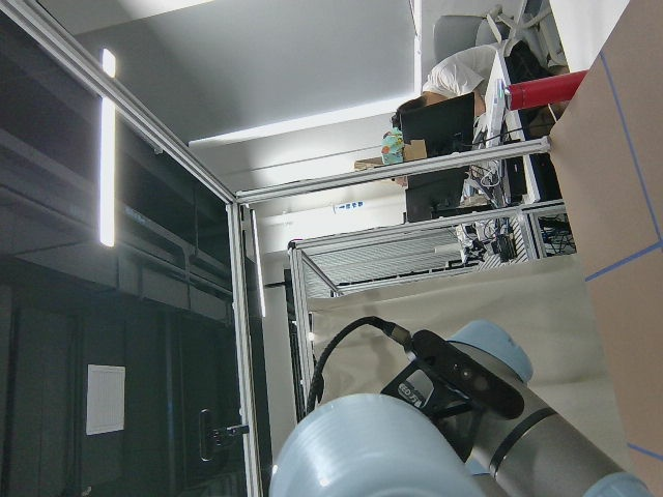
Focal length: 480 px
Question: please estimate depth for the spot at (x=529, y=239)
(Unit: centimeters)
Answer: About 185 centimeters

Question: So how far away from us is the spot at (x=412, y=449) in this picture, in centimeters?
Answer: About 21 centimeters

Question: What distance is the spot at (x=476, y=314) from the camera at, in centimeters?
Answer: About 179 centimeters

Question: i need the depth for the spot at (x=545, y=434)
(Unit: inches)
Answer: About 13 inches

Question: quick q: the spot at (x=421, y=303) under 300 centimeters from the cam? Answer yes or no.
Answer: Yes

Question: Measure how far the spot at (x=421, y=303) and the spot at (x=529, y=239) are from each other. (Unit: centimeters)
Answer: About 49 centimeters

